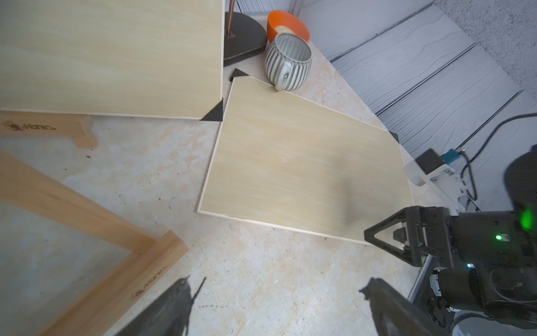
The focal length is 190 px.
Q: Looking at this frame, should the TCP go left to align with the striped mug? (Y/N)
A: N
Q: Quick one: fingertip distance to the board near 306,168? I need it in inches.
A: 11.3
Q: Camera distance of the striped mug? I need it in inches.
A: 14.4
